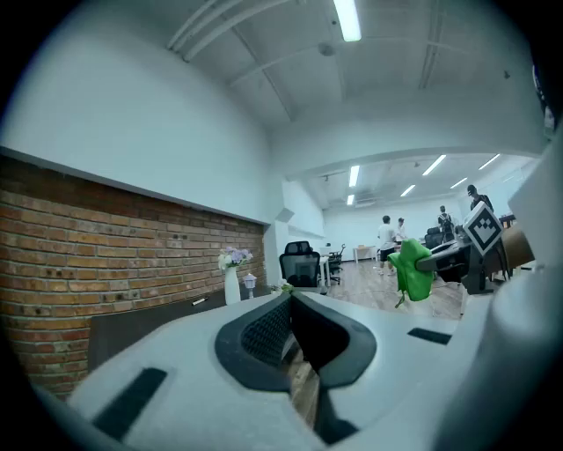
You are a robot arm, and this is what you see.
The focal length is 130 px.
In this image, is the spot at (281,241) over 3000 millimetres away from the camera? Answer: no
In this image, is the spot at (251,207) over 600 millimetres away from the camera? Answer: yes
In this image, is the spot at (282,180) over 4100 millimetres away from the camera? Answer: no
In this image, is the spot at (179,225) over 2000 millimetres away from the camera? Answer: no
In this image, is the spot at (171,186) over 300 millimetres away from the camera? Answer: yes
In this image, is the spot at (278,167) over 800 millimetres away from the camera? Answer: yes
